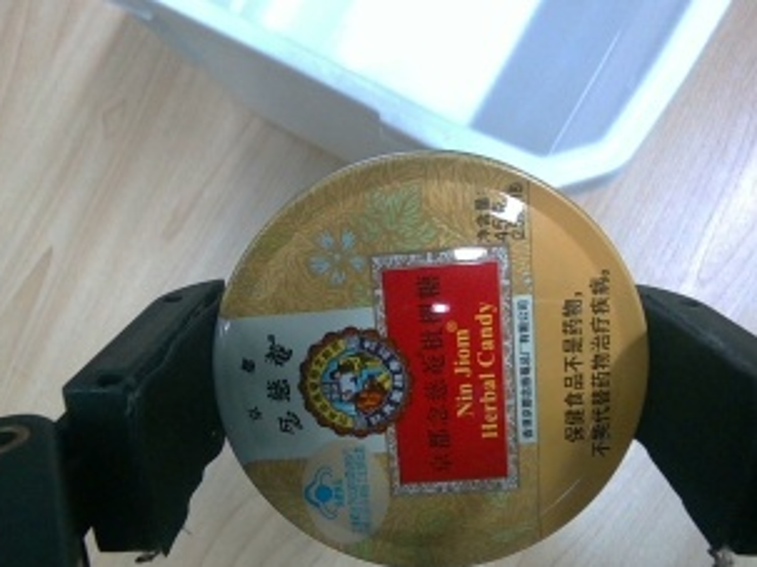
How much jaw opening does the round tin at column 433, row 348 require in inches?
3 inches.

